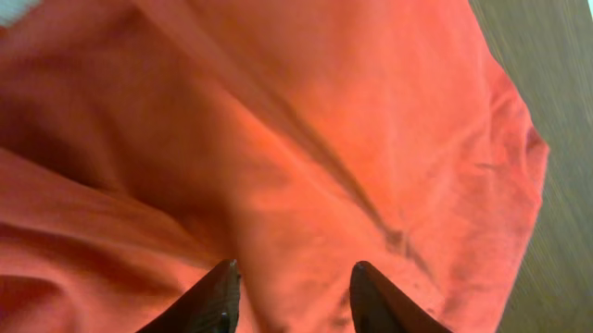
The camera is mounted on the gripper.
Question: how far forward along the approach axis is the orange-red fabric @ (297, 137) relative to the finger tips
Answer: about 7 cm

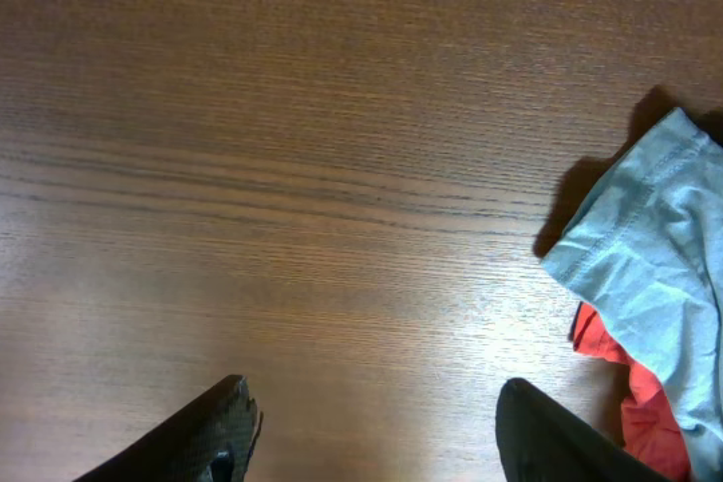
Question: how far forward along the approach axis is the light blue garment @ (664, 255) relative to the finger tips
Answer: about 12 cm

